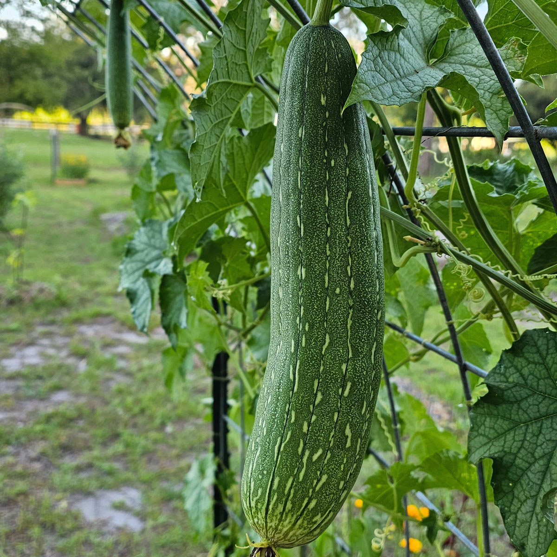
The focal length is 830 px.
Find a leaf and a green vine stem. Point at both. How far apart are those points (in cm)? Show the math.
Leaf: pixel (234, 186), depth ≈ 72.3 cm
Green vine stem: pixel (443, 225), depth ≈ 57.3 cm
Offset across the image ≈ 15.8 cm
Depth offset = 72.3 - 57.3 = 15.0 cm
Straight-line distance = √(offset across the image² + depth offset²) = √(15.8² + 15.0²) = 21.8 cm
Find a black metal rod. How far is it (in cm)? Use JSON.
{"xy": [220, 434], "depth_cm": 117.1}
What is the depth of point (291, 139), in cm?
53.5
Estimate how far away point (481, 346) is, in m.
0.798
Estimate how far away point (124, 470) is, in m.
1.601
